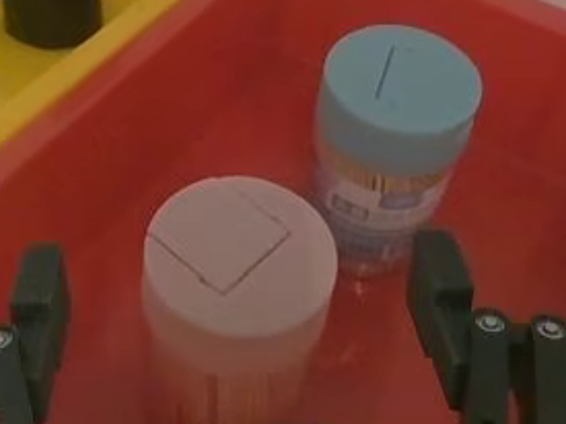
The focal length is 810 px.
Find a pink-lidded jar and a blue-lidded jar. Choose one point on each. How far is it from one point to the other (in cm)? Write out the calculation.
Pink-lidded jar: at (239, 289), depth ≈ 19.7 cm
Blue-lidded jar: at (394, 145), depth ≈ 24.1 cm
Gap in the image plane ≈ 5.8 cm
Depth gap = 24.1 - 19.7 = 4.4 cm
Total distance = sqrt(gap in the image plane^2 + depth gap^2) = sqrt(5.8^2 + 4.4^2) = 7.3 cm
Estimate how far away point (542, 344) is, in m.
0.145
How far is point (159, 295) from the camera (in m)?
0.196
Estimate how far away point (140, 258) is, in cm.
29.7
